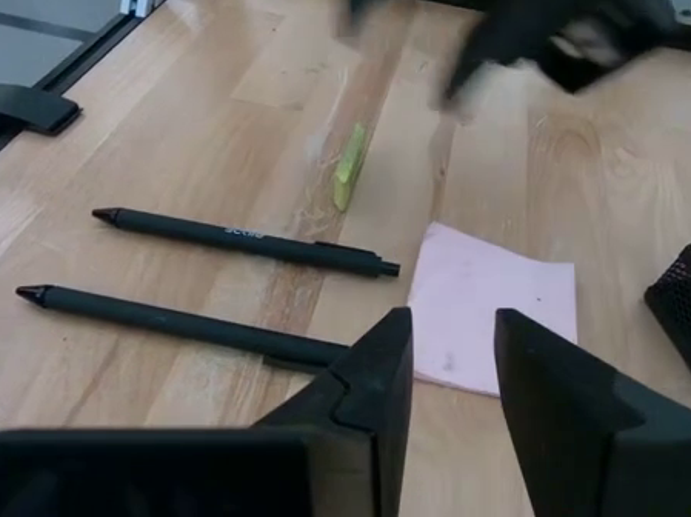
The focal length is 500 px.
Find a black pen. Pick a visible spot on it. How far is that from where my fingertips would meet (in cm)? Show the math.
Where the fingertips would meet: pixel (451, 326), depth ≈ 10.9 cm
Black pen: pixel (320, 254), depth ≈ 22.9 cm
Forward = object depth - fingertip depth = 22.9 - 10.9 = 12.0 cm
Right of the fingertips ≈ -4.8 cm
Down from the fingertips ≈ -1.3 cm
Straight-line distance = √(forward² + right² + down²) = √(12.0² + (-4.8)² + (-1.3)²) = 13.0 cm
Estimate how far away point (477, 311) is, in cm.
22.4
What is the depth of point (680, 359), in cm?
22.2
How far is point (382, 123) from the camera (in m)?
0.305
